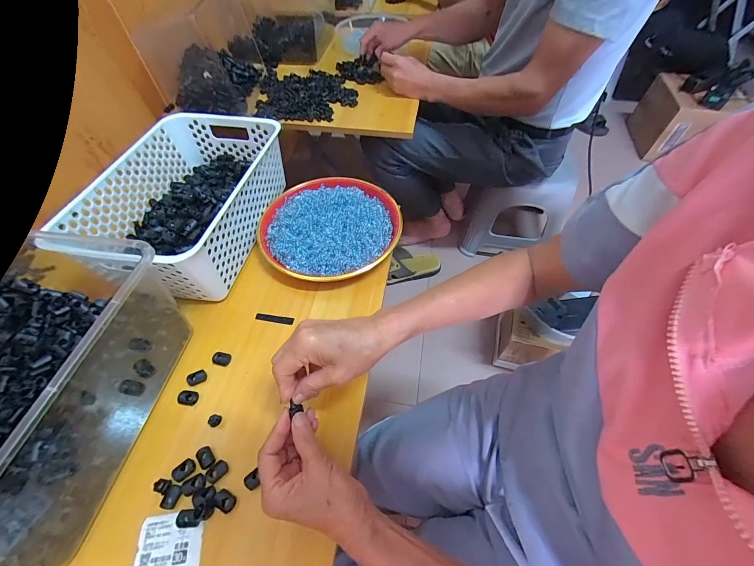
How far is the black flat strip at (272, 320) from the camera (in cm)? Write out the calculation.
Endpoints: (255, 316), (293, 322)
Physical size: about 5.3 cm
Apparent size = sqrt((293 - 255)^2 + (322 - 316)^2) = 38 px
Focal length: about 320 px
Distance = focal length * physical size / apparent size = 320 * 5.3 / 38 = 44.6 cm
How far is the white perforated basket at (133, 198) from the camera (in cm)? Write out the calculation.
Endpoints: (263, 119), (175, 297)
Physical size: about 30.5 cm
Apparent size = sqrt((263 - 175)^2 + (297 - 119)^2) = 199 px
Distance = focal length * physical size / apparent size = 320 * 30.5 / 199 = 49.0 cm
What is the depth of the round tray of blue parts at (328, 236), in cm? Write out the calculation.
Endpoints: (257, 230), (400, 229)
Physical size: about 22.9 cm
Apparent size = sqrt((400 - 257)^2 + (230 - 229)^2) = 143 px
Distance = focal length * physical size / apparent size = 320 * 22.9 / 143 = 51.2 cm
